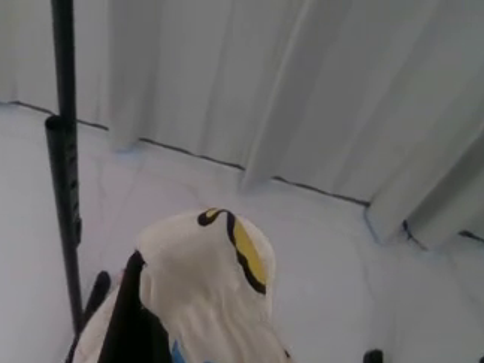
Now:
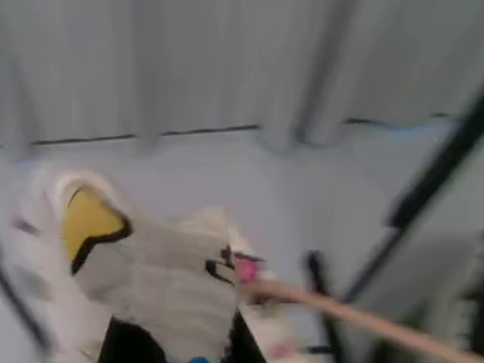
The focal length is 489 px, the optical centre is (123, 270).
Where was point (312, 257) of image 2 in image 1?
[379, 358]
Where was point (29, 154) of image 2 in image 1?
[131, 148]
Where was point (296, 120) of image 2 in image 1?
[412, 213]
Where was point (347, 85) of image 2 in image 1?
[481, 199]
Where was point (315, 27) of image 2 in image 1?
[475, 130]
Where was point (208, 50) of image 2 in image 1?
[351, 113]
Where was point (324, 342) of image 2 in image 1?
out of view
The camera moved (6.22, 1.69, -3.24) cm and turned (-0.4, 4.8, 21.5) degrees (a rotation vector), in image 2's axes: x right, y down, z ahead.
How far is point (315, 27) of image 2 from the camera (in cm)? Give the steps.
Match in image 1: (475, 130)
Lens distortion: small
Without the rotation = (475, 130) rotated by (0.4, -4.8, -21.5) degrees = (347, 27)
Disparity in x = 347 - 315 = 32 px
Pixels from centre = 347 - 123 = 224 px
Depth = (focal length * move right - pixels from centre * move ahead) / disparity = (489 * 6.22 - 224 * (-3.24)) / 32 = (3041.58 - (-725.76)) / 32 = 3767.34 / 32 = 117.7 cm
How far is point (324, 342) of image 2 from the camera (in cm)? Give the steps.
Match in image 1: out of view, so can't triangulate
Depth ~ 120.9 cm
